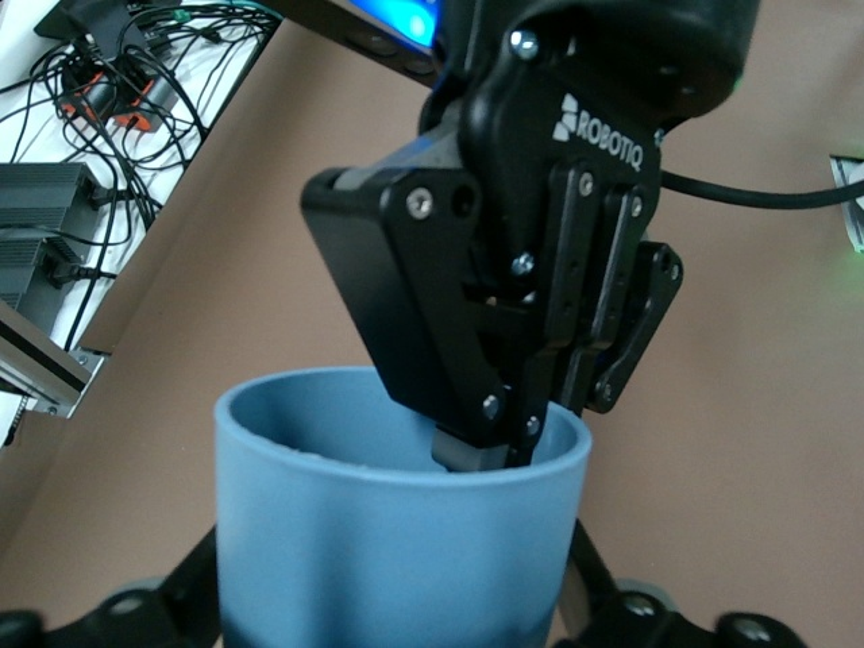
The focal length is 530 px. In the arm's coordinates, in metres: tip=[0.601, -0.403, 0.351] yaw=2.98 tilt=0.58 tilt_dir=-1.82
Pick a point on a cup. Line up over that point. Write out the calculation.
Cup: at (393, 542)
Going straight down, the gripper lands at: (403, 527)
Error right in the picture ≈ -0.001 m
Error up in the picture ≈ -0.012 m
Picture right, in the arm's axes = (cos(yaw), sin(yaw)) = (cos(2.98), sin(2.98)) = (-0.987, 0.161)
Picture up, in the arm's axes = (-sin(yaw), cos(yaw)) = (-0.161, -0.987)
Move = error right × picture right + error up × picture up = -0.001 × (-0.987, 0.161) + (-0.012) × (-0.161, -0.987) = (0.003, 0.012) m
Goal = tip + move = (0.601, -0.403) + (0.003, 0.012) = (0.604, -0.391) m
Distance to move = √(0.003² + 0.012²) = 0.012 m
Lined up before the move (within 0.02 m)? 0.012 < 0.02, so yes
